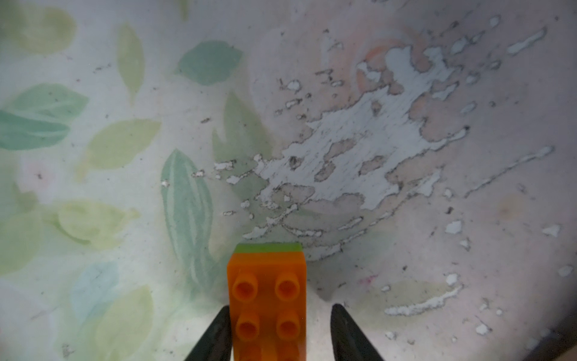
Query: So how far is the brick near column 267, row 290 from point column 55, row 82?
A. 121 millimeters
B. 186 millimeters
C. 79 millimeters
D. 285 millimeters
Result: A
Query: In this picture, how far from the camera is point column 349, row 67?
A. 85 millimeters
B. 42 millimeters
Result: A
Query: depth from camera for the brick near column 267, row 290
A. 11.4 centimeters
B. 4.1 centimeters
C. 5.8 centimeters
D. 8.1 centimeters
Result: D
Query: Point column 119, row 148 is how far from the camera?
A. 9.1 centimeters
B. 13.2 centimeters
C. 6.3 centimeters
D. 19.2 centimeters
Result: A
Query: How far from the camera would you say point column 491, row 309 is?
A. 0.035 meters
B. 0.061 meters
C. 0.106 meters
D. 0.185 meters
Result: C
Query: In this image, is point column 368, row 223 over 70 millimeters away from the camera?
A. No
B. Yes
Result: B
